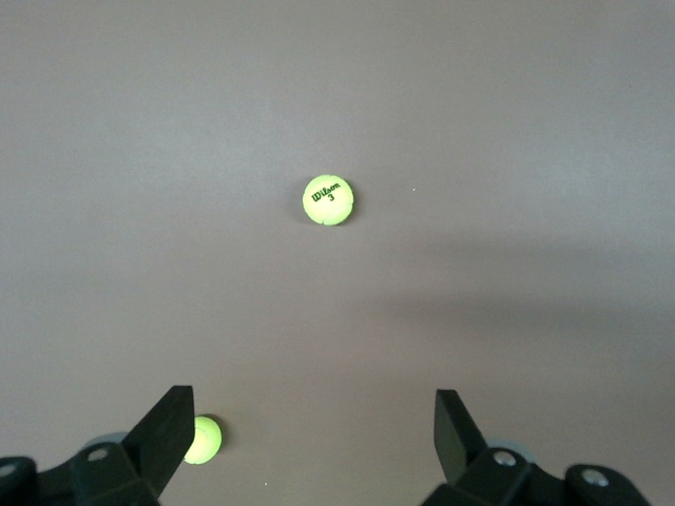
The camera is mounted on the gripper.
remaining gripper advance to the tennis ball at [329, 195]? Report lengths in m. 0.381
In the wrist-mounted camera's picture, how far above or below the tool's aim does the tennis ball at [329, 195] appear? Report lengths in m. Use signs: + is down. -0.110
